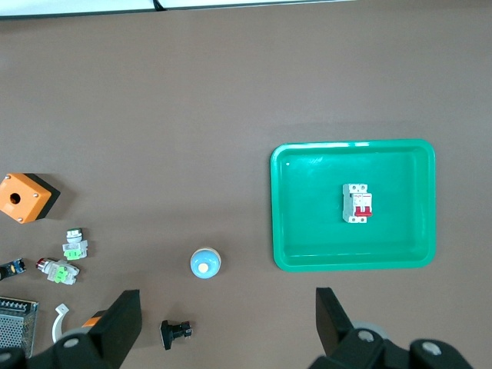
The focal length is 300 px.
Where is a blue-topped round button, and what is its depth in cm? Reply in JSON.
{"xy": [205, 259], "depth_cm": 60.8}
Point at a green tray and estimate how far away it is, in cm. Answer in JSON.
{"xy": [313, 238], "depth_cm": 63.6}
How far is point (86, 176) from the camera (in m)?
0.637
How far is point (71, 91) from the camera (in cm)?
62.8
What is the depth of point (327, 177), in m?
0.629
